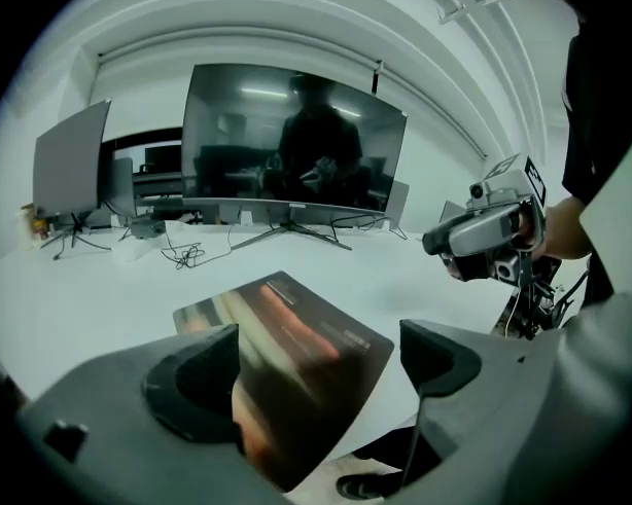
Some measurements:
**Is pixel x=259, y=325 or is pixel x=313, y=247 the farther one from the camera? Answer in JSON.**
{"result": "pixel x=313, y=247"}

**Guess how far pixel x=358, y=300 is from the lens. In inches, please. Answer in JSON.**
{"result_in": 10.3}

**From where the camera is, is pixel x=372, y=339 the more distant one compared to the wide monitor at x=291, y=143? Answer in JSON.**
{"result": false}

